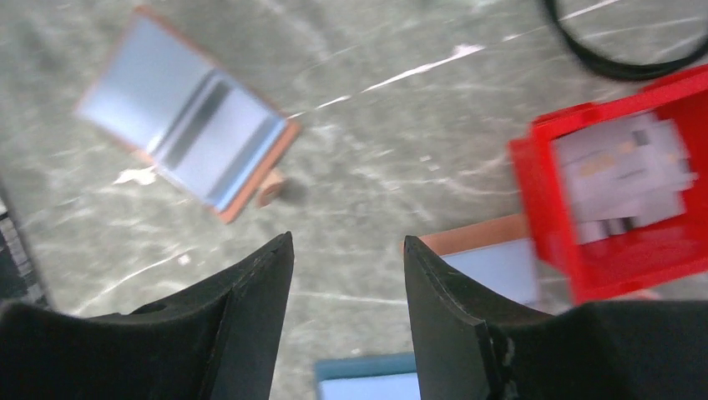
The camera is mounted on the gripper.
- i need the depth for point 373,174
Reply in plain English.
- Point 373,174 appears at a camera distance of 303 mm.
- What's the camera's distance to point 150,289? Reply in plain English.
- The distance from the camera to point 150,289 comes out to 323 mm.
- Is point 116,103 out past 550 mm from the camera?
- no
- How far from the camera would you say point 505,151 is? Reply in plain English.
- From the viewpoint of this photo, point 505,151 is 297 mm away.
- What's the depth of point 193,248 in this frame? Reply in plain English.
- The camera sees point 193,248 at a depth of 317 mm.
